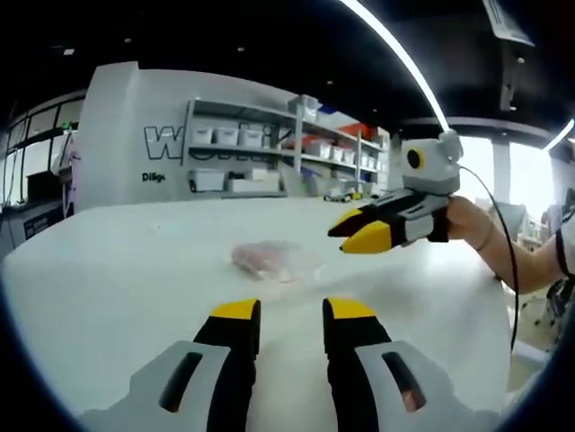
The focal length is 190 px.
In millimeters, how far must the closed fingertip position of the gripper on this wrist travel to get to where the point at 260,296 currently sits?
80

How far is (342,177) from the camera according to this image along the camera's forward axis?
149.85 inches

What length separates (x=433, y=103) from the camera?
2341mm

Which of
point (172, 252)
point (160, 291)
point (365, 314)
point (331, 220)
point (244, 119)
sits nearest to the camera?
point (365, 314)

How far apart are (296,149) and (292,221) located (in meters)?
2.29

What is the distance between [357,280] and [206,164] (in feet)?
9.42

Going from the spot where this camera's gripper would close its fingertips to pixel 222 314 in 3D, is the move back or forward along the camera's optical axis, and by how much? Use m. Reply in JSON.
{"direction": "back", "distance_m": 0.037}

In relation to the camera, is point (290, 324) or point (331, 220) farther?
point (331, 220)

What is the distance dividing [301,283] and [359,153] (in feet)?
12.62

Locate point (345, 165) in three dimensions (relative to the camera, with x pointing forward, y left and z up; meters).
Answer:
(3.319, -0.997, 0.934)

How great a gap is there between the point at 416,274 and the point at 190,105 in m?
2.50

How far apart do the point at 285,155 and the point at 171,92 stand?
2122 millimetres

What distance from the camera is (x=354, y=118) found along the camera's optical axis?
4.14 m

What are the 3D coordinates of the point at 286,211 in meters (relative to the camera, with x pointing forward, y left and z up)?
(0.767, 0.019, 0.021)

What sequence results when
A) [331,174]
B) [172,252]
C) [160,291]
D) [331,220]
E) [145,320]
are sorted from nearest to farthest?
[145,320], [160,291], [172,252], [331,220], [331,174]

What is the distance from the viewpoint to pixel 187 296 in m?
0.17

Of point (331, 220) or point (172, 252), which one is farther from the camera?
point (331, 220)

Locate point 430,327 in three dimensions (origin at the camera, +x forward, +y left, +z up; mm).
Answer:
(122, -133, -105)

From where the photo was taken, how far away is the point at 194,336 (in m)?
0.12

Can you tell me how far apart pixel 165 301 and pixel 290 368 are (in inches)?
5.52

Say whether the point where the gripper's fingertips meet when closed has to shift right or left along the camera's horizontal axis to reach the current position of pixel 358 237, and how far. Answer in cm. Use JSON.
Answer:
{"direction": "right", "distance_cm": 6.7}

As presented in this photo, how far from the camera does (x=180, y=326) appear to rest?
0.12m

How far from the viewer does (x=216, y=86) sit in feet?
7.89

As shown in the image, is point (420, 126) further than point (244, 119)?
Yes

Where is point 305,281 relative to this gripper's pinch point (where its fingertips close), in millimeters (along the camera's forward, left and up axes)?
(105, -20, -30)

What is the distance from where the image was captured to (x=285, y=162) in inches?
127.39

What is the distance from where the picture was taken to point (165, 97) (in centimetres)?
199.4
